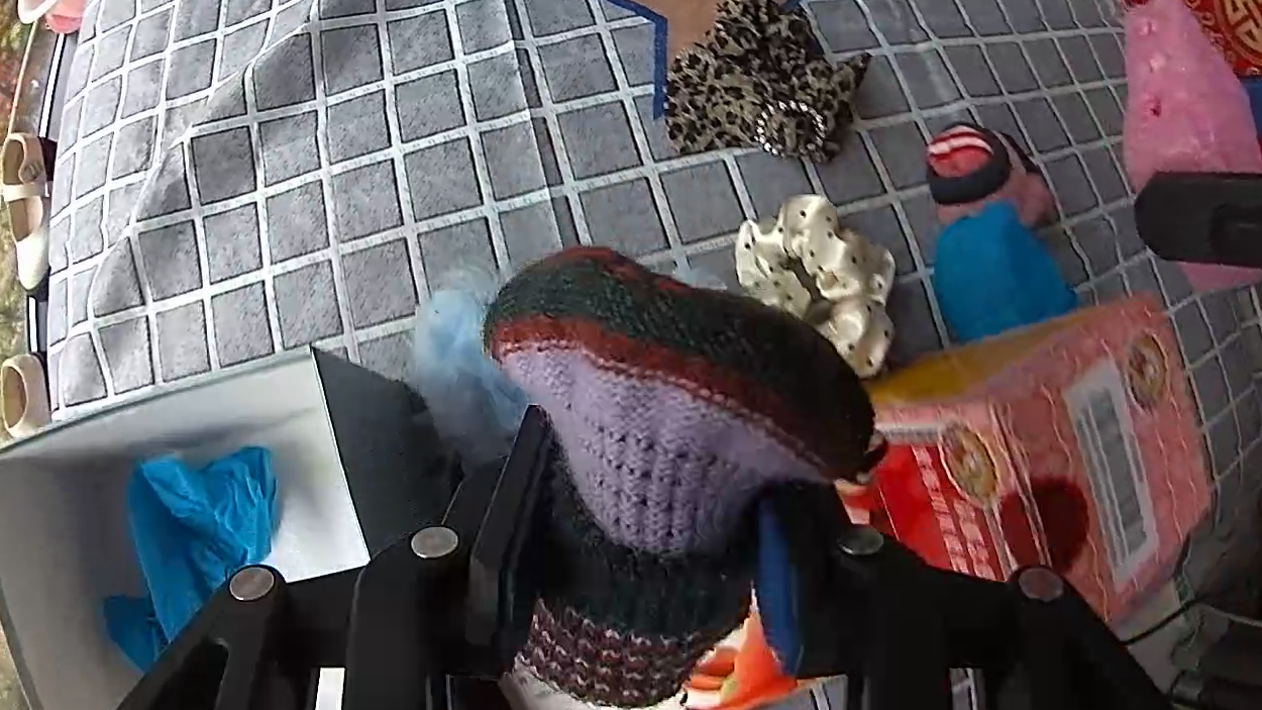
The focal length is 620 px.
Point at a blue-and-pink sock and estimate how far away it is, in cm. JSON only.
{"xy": [993, 236], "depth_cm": 22.8}
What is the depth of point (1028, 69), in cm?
33.3
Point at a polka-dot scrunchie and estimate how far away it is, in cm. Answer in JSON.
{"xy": [817, 267], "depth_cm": 23.4}
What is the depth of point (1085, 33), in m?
0.347
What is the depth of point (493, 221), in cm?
27.5
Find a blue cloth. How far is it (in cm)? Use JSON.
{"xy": [196, 519], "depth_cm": 20.4}
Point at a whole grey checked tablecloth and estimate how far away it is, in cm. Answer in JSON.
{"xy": [418, 4], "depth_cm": 30.1}
